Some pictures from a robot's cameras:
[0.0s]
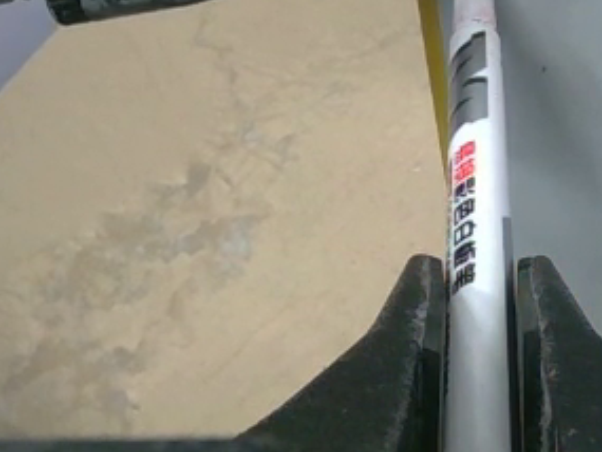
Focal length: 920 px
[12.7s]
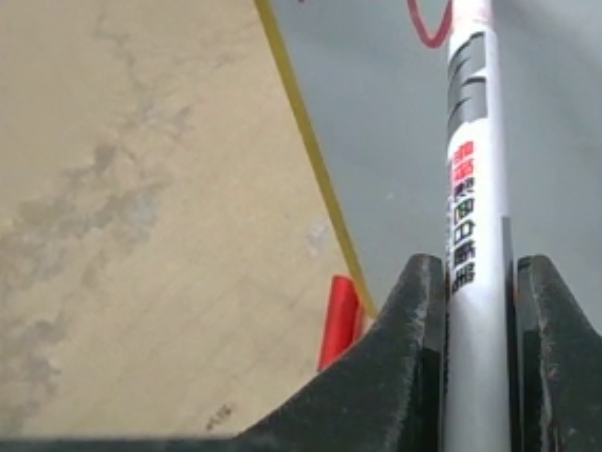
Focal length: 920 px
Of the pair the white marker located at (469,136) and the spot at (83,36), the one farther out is the spot at (83,36).
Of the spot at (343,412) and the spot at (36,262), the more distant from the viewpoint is the spot at (36,262).
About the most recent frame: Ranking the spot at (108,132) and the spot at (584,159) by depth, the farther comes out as the spot at (108,132).
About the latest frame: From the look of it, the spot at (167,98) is 20.2 inches from the camera.
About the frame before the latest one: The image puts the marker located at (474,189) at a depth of 5.7 inches.
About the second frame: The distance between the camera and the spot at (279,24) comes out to 10.7 inches.
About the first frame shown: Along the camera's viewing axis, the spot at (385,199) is 16.6 inches out.
